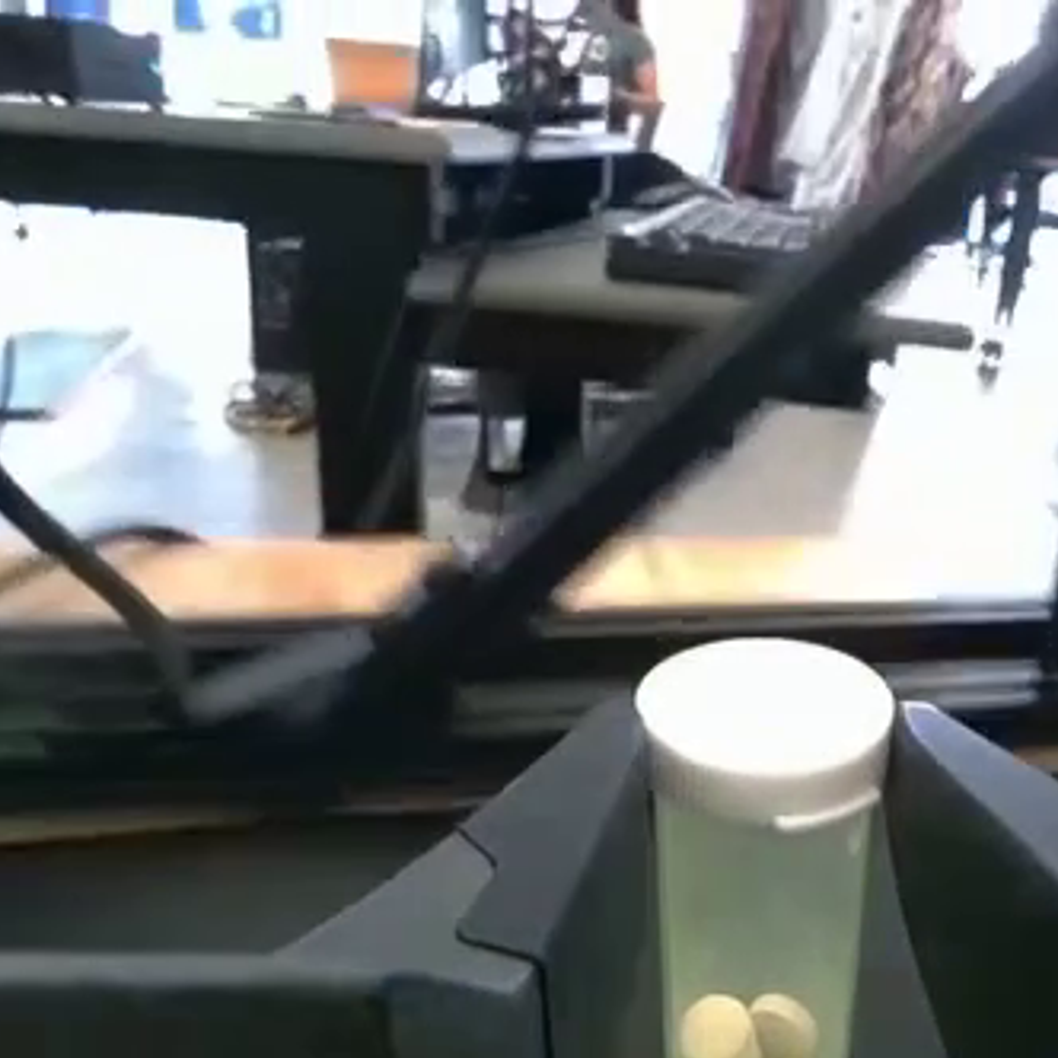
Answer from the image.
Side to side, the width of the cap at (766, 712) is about 2.5 centimetres.
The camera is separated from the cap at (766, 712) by 10.3 centimetres.
